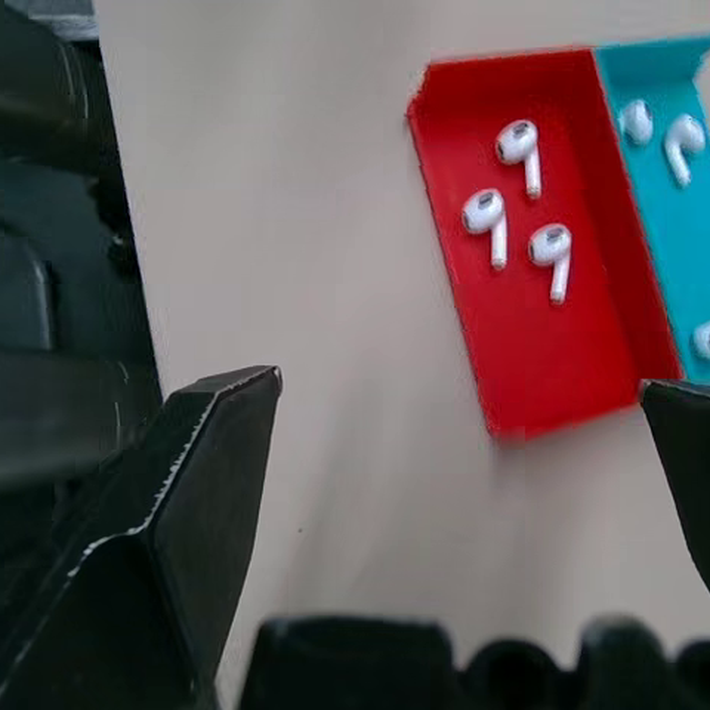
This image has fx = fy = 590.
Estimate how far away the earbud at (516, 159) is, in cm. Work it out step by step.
Actual size ≈ 1.7 cm
Endpoints: (500, 161), (538, 158)
Size in the image = √((538 − 500)² + (161 − 158)²) = 38 px
Distance = focal length × actual size ÷ size in the image = 590 × 1.7 ÷ 38 = 26.4 cm
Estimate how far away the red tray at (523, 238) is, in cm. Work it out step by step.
Actual size ≈ 7.9 cm
Endpoints: (446, 259), (635, 210)
Size in the image = √((635 − 446)² + (259 − 210)²) = 195 px
Distance = focal length × actual size ÷ size in the image = 590 × 7.9 ÷ 195 = 23.9 cm
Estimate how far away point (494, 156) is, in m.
0.25
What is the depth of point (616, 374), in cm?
25.0
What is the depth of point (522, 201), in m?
0.25
